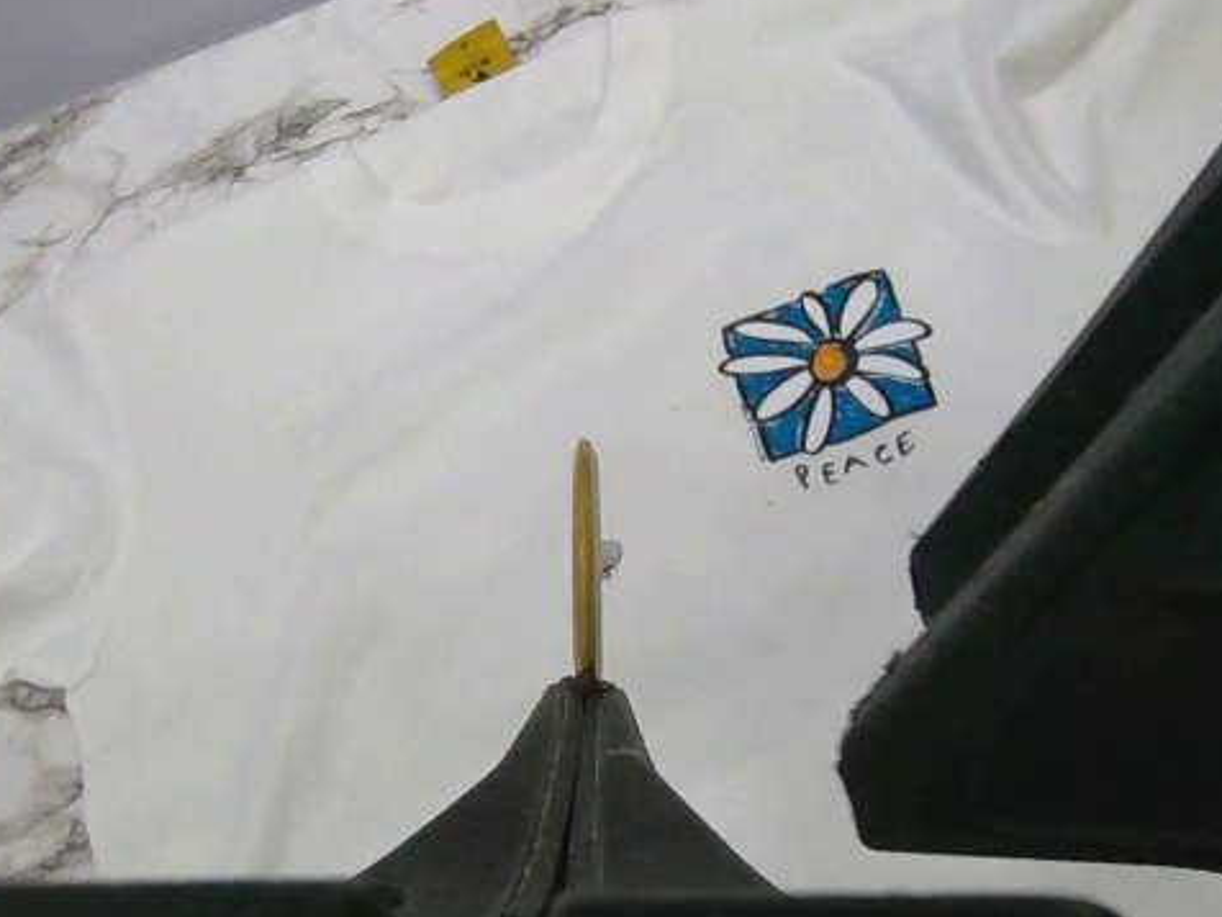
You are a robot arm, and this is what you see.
width of the flower emblem at pixel (825,368): 8.4 cm
the flower emblem at pixel (825,368) depth estimate: 42.0 cm
